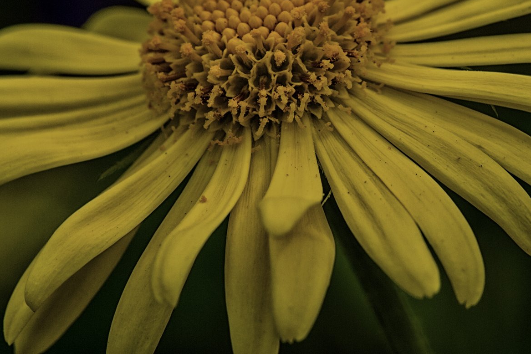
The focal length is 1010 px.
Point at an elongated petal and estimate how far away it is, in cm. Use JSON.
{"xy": [528, 52], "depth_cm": 7.3}
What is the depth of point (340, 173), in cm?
6.9
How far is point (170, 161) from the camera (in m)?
0.074
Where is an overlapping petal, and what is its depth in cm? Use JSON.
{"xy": [113, 214], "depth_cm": 7.0}
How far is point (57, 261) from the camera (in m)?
0.066
